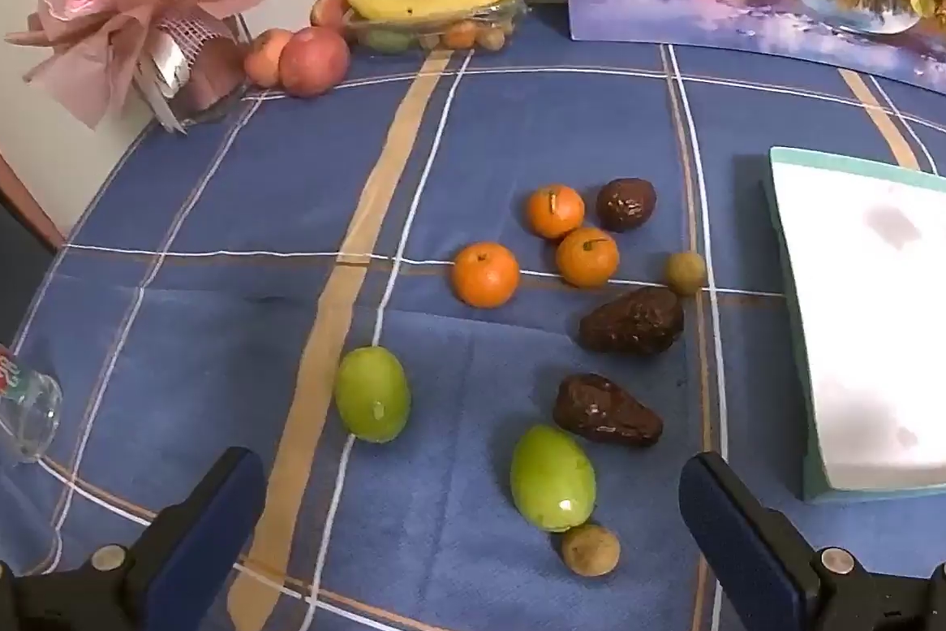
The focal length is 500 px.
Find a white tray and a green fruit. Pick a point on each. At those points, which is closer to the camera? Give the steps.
White tray: at (872, 241), depth ~ 26.6 cm
Green fruit: at (552, 479), depth ~ 21.0 cm
Depths: 21.0 < 26.6
Closer: green fruit
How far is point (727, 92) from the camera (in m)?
0.368
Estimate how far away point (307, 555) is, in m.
0.236
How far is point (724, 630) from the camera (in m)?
0.177
